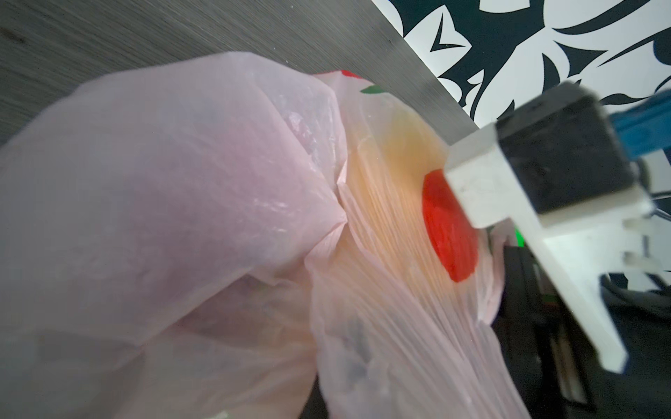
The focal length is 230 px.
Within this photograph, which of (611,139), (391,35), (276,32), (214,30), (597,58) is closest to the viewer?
(611,139)

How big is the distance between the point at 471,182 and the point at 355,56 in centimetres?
29.7

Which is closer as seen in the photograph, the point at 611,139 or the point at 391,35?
the point at 611,139

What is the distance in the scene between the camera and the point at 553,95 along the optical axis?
7.4cm

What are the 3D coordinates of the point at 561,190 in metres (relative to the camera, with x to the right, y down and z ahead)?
(0.065, -0.003, 0.070)

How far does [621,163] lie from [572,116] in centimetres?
1.7

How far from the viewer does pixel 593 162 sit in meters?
0.065

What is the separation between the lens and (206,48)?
0.608 feet

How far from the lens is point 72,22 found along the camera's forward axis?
13.7 centimetres

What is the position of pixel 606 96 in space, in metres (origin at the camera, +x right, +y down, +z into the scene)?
(0.614, -0.227, 0.545)

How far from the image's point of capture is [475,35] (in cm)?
45.7

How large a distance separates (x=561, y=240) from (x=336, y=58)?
290 millimetres

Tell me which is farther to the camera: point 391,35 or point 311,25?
point 391,35

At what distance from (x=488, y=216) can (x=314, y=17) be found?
302 mm

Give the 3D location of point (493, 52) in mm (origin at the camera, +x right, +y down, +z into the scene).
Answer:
(308, -285, 482)

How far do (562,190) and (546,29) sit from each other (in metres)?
0.570

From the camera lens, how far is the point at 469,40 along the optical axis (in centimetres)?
46.4

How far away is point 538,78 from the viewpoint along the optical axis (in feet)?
1.717

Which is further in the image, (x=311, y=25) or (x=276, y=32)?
(x=311, y=25)

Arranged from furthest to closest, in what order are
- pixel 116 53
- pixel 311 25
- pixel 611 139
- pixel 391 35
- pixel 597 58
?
pixel 597 58, pixel 391 35, pixel 311 25, pixel 116 53, pixel 611 139

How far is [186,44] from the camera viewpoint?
6.92 inches

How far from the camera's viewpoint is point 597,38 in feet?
1.460

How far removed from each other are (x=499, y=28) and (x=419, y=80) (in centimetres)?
18.3
